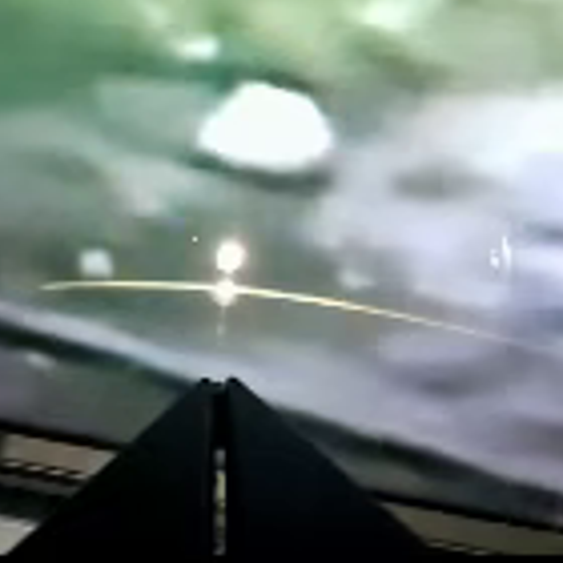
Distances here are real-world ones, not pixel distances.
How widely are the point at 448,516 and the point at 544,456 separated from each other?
0.04 m

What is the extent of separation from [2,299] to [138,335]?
4.2 cm

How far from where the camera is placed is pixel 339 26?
217 mm

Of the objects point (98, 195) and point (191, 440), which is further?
point (98, 195)

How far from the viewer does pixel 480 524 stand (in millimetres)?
289

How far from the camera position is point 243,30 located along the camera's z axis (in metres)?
0.22

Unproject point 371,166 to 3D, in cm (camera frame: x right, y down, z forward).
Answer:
(2.3, -2.9, 23.5)

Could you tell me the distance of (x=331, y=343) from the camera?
0.26m

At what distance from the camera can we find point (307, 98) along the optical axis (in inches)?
8.94

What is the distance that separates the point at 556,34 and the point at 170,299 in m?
0.12

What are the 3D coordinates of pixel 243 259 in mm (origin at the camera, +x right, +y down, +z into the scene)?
(-10, -6, 249)

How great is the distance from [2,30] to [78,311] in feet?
0.27

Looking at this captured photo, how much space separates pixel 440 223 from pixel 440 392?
52 mm

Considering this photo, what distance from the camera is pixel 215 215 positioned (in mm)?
245

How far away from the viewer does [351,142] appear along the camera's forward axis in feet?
0.76

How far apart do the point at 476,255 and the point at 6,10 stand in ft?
0.44

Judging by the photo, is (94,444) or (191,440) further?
(94,444)

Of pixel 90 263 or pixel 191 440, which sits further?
pixel 90 263

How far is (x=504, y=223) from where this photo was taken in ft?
0.79

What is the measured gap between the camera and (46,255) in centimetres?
25.8

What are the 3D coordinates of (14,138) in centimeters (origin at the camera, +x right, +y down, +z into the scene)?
(-7.2, -3.8, 24.1)
